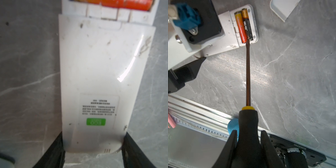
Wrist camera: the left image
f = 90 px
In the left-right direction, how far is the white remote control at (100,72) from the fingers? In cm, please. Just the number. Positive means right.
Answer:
0.5
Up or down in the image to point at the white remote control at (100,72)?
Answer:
up
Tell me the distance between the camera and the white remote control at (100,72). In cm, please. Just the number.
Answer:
6.1
